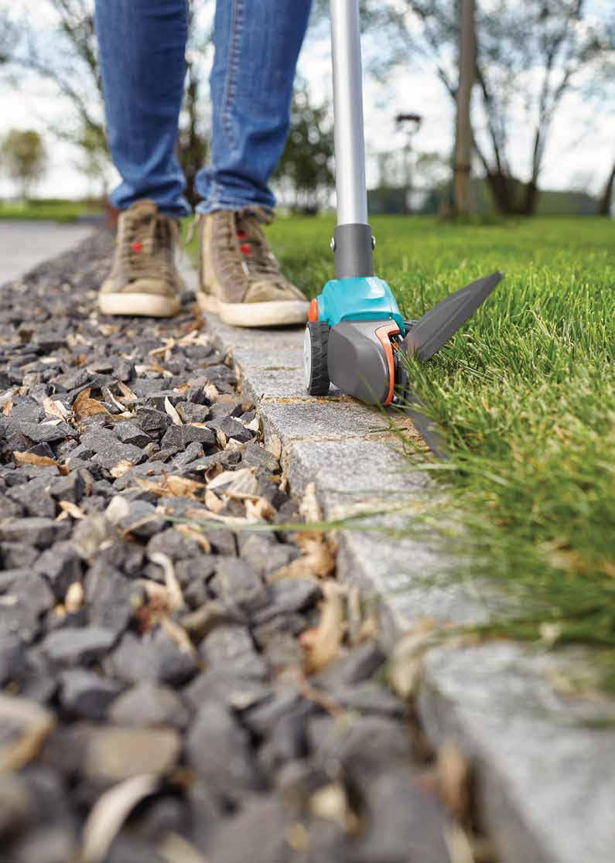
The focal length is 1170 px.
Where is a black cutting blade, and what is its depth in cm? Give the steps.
Pixel: (447, 318)
Endpoints: (407, 353), (498, 272)
Size in the image = √((498 - 407)² + (353 - 272)²) = 122 px
Actual size ≈ 10.2 cm
Distance from the camera = focal length · actual size / size in the image = 1170 · 10.2 / 122 = 97.8 cm
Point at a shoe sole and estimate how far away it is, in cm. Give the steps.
Pixel: (256, 312)
Endpoints: (199, 308), (306, 315)
Size in the image = √((306 - 199)² + (315 - 308)²) = 107 px
Actual size ≈ 12.9 cm
Distance from the camera = focal length · actual size / size in the image = 1170 · 12.9 / 107 = 141.1 cm
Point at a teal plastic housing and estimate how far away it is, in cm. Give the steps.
Pixel: (358, 301)
Endpoints: (316, 298), (398, 306)
Size in the image = √((398 - 316)² + (306 - 298)²) = 82 px
Actual size ≈ 7.5 cm
Distance from the camera = focal length · actual size / size in the image = 1170 · 7.5 / 82 = 107.0 cm
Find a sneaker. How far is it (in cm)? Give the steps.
Pixel: (142, 265)
Endpoints: (138, 314), (150, 201)
Size in the image = √((150 - 138)² + (314 - 201)²) = 114 px
Actual size ≈ 15.8 cm
Distance from the camera = focal length · actual size / size in the image = 1170 · 15.8 / 114 = 162.2 cm
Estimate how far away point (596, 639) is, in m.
0.742
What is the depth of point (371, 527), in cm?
83.3
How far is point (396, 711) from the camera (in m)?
0.745
